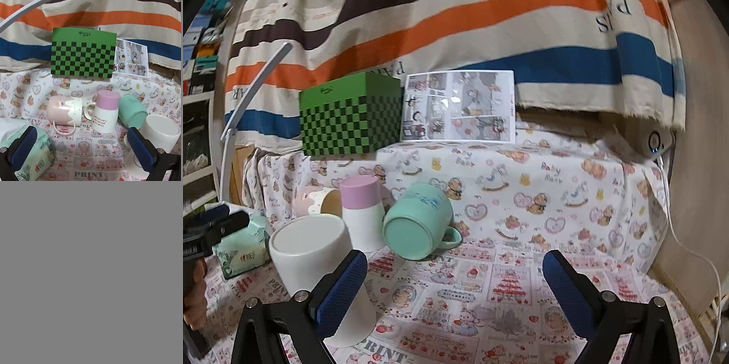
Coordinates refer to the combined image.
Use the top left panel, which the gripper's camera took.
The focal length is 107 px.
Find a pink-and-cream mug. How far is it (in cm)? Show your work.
Pixel: (65, 110)
Edges: (46, 114), (81, 117)
Size in the image = sqrt((81 - 46)^2 + (117 - 114)^2) = 35 px
Actual size: about 9.1 cm
Depth = focal length * actual size / size in the image = 107 * 9.1 / 35 = 27.8 cm
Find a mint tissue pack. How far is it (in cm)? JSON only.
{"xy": [33, 157], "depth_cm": 14.3}
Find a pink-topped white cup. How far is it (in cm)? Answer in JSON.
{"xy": [106, 111], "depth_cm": 26.6}
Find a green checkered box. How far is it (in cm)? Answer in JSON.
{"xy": [83, 56], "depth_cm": 27.2}
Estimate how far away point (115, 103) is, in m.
0.256
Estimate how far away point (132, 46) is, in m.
0.406
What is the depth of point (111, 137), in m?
0.270
